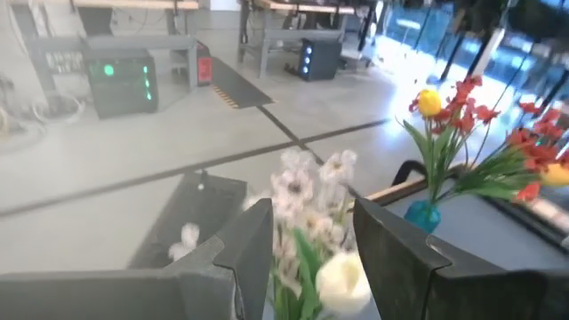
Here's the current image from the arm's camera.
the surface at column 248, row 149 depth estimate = 8 feet
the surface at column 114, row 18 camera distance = 8 feet
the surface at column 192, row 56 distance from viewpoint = 9 feet
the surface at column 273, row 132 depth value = 8 feet
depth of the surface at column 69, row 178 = 6 feet
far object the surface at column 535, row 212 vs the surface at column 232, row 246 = the surface at column 535, row 212
